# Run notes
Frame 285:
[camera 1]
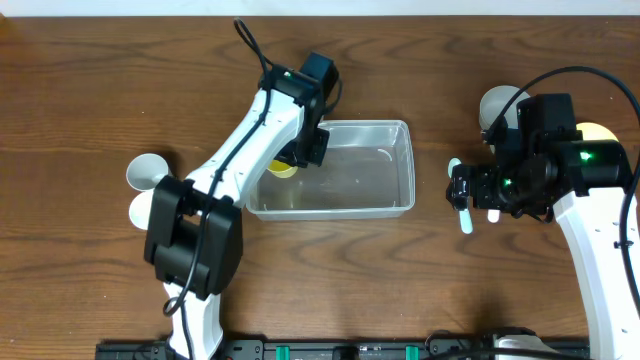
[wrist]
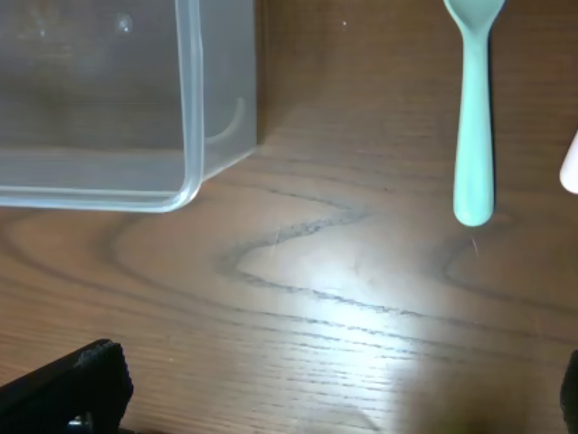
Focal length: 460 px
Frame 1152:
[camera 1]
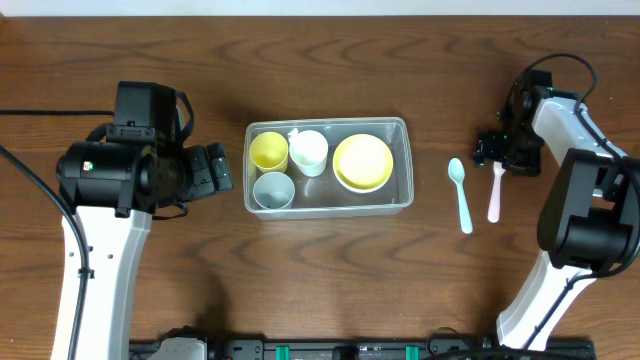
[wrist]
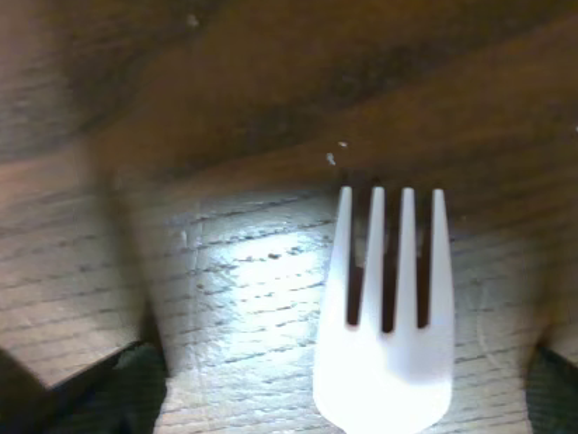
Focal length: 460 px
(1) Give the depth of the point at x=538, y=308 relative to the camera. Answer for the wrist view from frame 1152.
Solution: 8.3 centimeters
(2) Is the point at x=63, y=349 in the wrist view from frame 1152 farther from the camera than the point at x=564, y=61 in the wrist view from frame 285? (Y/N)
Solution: N
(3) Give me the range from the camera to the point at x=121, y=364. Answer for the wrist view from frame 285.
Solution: 9.8 centimeters
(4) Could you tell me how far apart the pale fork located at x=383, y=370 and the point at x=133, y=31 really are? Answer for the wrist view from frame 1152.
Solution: 7.0 centimeters
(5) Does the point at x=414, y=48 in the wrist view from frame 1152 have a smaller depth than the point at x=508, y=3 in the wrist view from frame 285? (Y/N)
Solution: Y
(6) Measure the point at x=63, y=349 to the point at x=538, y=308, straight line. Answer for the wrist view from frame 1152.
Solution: 9.8 centimeters
